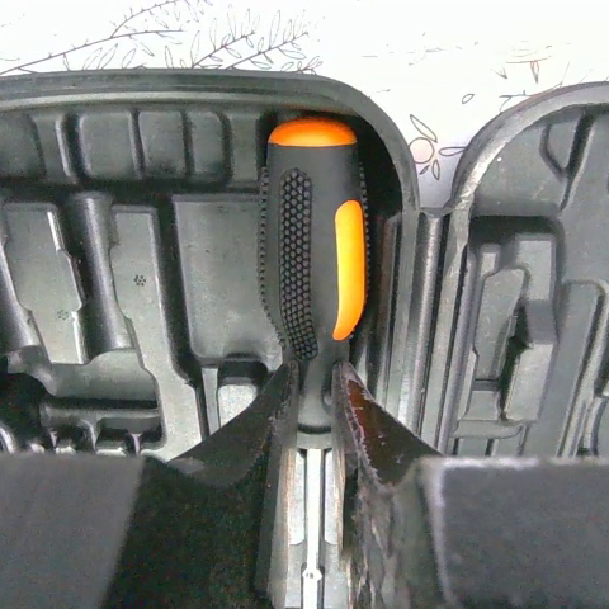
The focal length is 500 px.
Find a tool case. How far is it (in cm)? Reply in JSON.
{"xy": [538, 322], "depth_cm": 14.6}
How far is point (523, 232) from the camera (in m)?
0.140
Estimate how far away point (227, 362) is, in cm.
16.1
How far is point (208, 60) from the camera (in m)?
0.136
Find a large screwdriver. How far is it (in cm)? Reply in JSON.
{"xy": [314, 222], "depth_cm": 12.3}
